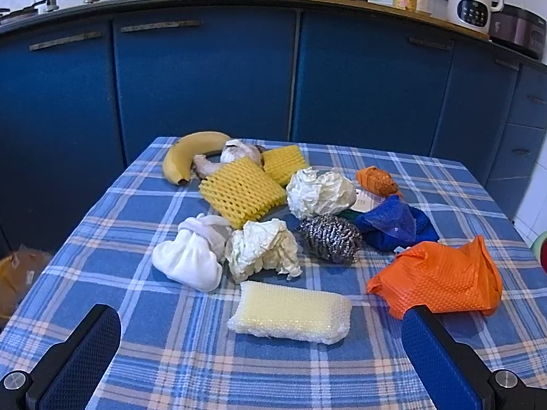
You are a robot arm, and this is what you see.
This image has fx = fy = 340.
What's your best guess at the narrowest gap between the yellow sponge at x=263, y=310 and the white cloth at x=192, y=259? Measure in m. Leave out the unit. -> 0.020
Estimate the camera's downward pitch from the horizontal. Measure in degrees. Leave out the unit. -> 33
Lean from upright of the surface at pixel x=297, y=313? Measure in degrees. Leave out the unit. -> 88
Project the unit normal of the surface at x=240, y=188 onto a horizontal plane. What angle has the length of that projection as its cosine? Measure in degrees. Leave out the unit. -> 73
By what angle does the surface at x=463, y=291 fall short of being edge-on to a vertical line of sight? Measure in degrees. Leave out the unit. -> 61
